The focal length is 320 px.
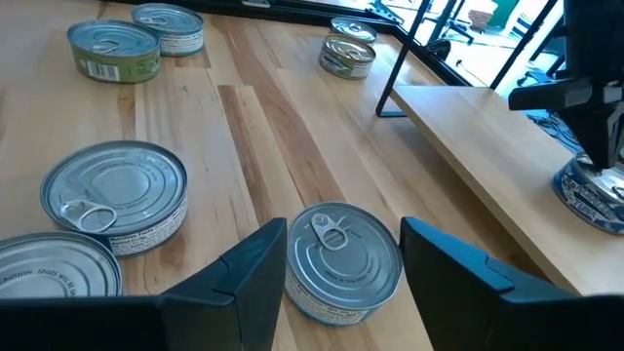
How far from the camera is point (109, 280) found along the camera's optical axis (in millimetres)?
172

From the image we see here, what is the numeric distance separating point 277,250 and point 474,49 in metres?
4.364

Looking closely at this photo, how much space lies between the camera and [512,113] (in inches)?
17.33

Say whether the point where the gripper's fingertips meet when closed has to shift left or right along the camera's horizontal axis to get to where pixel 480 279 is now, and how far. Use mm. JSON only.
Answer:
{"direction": "right", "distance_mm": 22}

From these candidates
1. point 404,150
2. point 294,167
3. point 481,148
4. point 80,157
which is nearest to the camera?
point 80,157

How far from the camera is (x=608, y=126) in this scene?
0.964 ft

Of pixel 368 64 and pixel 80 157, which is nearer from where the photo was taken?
pixel 80 157

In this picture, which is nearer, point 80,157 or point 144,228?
point 144,228

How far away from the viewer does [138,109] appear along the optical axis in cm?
31.8

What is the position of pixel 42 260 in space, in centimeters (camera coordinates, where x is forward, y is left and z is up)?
(17.1, 15.0, -4.6)

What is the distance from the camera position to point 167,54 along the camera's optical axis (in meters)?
0.398

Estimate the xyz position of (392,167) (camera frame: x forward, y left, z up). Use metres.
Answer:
(0.359, -0.084, 0.010)

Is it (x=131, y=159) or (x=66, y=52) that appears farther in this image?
(x=66, y=52)

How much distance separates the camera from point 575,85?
0.921 ft

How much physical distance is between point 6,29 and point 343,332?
0.477m

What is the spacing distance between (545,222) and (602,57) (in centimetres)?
15.7

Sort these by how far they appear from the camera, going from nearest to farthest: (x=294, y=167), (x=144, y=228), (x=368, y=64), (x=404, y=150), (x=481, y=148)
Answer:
(x=144, y=228) < (x=294, y=167) < (x=481, y=148) < (x=404, y=150) < (x=368, y=64)

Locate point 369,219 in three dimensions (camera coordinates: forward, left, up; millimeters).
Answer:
(250, -40, -34)

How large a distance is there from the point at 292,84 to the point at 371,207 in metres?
0.218

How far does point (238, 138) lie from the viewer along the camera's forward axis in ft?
1.067

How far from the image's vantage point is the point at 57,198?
0.641 feet

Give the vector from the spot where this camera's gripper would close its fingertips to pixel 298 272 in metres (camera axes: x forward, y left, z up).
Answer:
(0.095, 0.023, -0.044)

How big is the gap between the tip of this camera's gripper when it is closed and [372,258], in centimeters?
12.7

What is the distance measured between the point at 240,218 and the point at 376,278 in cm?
11.7

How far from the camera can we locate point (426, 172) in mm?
369

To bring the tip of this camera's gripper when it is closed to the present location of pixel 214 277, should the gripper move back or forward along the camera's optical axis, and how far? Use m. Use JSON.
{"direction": "back", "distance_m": 0.045}

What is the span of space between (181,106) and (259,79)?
11.9cm
